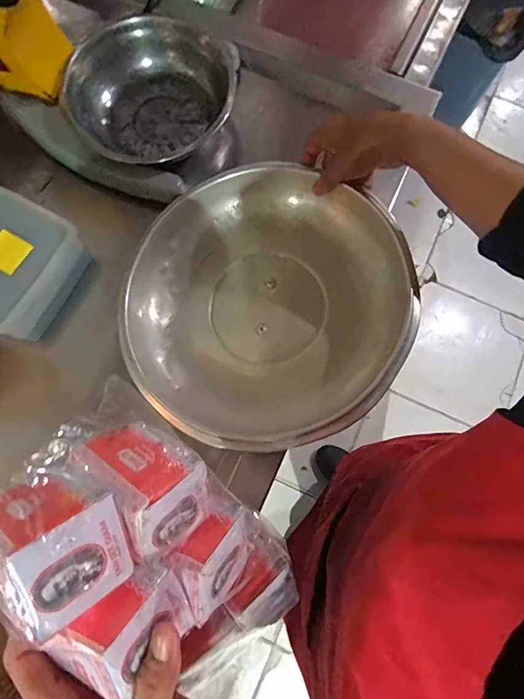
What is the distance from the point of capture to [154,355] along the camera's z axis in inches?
17.80

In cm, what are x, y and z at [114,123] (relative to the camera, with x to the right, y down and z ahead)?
(-19.3, -29.6, 53.5)

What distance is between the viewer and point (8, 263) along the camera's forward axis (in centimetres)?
43.0

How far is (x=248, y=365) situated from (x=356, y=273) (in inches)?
6.19

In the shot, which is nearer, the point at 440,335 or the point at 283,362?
the point at 283,362

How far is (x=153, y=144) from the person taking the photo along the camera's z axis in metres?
0.531

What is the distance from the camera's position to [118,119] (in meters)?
0.536

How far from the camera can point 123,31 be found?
484 millimetres

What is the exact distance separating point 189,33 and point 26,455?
656mm

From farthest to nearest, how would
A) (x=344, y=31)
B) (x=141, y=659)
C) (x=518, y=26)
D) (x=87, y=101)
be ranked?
(x=518, y=26), (x=344, y=31), (x=87, y=101), (x=141, y=659)

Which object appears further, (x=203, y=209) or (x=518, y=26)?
(x=518, y=26)

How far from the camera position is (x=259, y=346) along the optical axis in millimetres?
456

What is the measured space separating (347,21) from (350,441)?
1.039m

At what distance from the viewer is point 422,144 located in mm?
367

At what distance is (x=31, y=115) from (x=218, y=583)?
1.806 ft

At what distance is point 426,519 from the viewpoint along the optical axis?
228 mm

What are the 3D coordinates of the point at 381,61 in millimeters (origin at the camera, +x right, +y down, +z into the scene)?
(187, -450, 639)

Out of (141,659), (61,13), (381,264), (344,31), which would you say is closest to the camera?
(141,659)

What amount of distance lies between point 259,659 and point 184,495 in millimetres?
1201

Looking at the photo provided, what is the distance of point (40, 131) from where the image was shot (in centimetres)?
48.7

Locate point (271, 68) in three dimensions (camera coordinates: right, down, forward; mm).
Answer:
(13, -379, 552)

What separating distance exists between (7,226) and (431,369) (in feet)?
4.090

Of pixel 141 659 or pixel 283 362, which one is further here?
pixel 283 362
